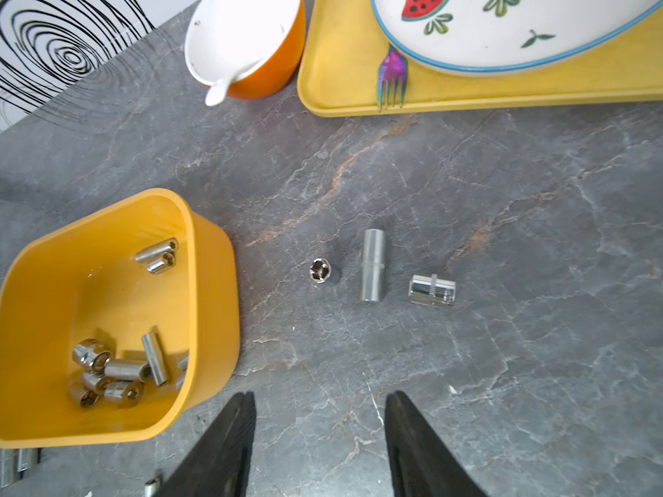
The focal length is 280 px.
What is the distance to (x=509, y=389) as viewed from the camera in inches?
6.68

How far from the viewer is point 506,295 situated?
18.0 centimetres

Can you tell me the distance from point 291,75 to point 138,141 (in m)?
0.216

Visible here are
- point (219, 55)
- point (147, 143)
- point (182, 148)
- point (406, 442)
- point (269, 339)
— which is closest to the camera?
point (406, 442)

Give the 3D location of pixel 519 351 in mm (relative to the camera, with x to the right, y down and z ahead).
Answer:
(111, 57, 172)

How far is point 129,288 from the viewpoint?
284mm

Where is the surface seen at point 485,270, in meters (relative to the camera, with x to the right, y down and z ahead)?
(0.100, 0.013, 0.186)

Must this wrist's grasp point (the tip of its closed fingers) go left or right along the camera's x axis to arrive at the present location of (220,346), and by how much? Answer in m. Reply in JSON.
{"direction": "left", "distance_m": 0.076}

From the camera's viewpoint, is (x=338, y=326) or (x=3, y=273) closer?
(x=338, y=326)

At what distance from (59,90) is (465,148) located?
638 millimetres

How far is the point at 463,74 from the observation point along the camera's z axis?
195mm

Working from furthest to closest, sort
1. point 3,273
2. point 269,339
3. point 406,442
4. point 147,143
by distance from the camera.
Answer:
point 3,273, point 147,143, point 269,339, point 406,442

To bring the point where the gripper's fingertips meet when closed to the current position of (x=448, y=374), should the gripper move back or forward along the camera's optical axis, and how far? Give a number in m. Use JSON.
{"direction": "forward", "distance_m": 0.086}

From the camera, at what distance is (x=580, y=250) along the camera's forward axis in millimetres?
172

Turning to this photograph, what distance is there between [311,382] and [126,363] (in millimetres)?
180

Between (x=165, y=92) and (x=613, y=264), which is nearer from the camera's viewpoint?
(x=613, y=264)

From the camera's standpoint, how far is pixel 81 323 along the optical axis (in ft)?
0.976

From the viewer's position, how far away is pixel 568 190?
18.0cm

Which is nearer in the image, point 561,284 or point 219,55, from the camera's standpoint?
point 561,284

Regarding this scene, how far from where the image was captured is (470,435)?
0.171 meters

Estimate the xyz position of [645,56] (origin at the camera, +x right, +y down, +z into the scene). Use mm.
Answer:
(189, -108, 176)

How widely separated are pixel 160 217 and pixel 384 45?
239 millimetres

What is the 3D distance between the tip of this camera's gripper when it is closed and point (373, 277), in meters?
0.109

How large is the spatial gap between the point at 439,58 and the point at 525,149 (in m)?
0.087

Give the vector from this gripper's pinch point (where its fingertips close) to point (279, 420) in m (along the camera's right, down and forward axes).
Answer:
(-0.036, 0.071, 0.115)

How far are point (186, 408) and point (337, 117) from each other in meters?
0.238

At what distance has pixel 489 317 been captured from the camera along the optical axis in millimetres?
180
